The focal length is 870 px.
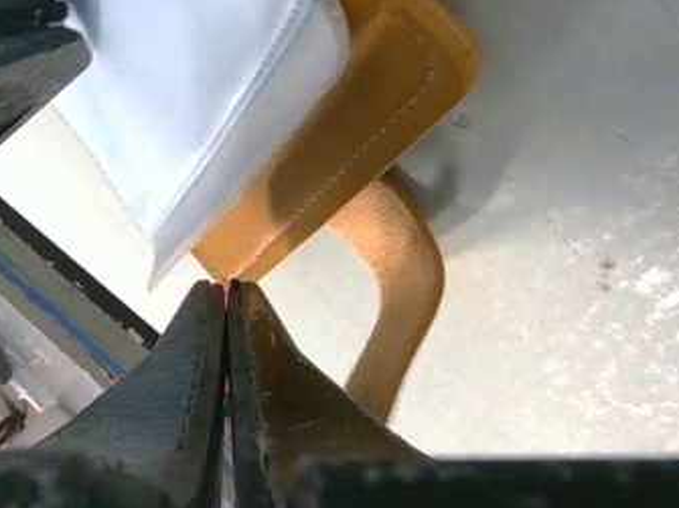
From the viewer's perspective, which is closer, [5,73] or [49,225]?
[5,73]

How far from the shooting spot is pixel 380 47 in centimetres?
9.8

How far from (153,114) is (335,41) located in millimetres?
50

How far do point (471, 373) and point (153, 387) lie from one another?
0.252 ft

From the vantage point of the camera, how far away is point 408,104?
103mm

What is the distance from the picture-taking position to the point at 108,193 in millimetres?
217

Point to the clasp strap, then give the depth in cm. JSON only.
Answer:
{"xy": [402, 282], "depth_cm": 13.3}

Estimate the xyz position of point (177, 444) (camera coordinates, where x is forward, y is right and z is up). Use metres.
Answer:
(0.079, -0.015, -0.017)

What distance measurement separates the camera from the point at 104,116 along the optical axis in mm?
152

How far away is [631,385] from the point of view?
5.08 inches

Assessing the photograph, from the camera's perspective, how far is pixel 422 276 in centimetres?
13.2

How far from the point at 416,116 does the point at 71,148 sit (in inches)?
5.19

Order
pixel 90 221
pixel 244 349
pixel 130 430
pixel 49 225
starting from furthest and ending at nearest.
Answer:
pixel 49 225 → pixel 90 221 → pixel 244 349 → pixel 130 430

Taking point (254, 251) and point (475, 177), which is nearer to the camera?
point (475, 177)

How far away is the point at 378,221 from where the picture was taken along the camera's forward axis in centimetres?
13.0

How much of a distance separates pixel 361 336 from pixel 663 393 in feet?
0.196

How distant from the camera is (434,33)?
93mm

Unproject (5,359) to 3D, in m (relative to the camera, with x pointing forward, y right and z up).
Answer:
(0.630, -0.250, -0.079)
